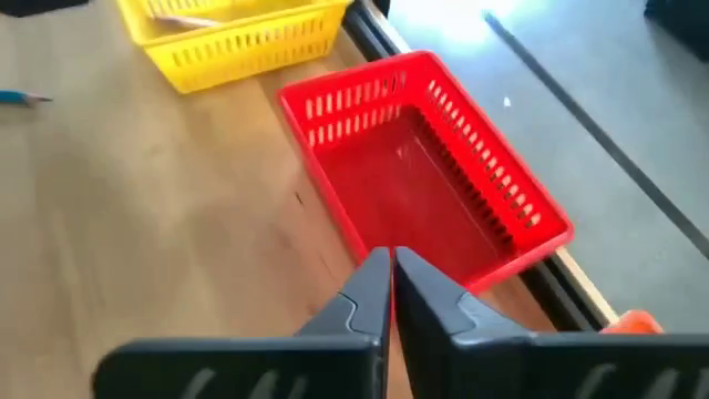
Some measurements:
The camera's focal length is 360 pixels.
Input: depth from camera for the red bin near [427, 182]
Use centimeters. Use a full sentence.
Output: The distance from the camera to the red bin near [427, 182] is 25.7 centimeters.
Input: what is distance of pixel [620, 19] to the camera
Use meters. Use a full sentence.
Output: From the viewpoint of this photo, pixel [620, 19] is 1.971 meters away.
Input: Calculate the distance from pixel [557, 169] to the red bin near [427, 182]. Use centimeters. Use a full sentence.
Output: Pixel [557, 169] and the red bin near [427, 182] are 134.4 centimeters apart.
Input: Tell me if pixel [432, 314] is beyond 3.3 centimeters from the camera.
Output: Yes
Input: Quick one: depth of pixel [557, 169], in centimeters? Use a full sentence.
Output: From the viewpoint of this photo, pixel [557, 169] is 138.9 centimeters away.
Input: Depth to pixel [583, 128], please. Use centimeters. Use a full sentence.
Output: From the lens, pixel [583, 128] is about 152.1 centimeters away.
